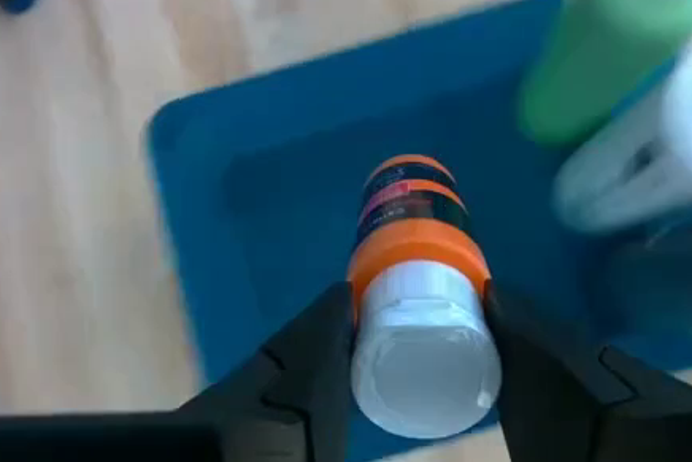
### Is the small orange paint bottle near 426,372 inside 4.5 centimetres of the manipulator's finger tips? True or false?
True

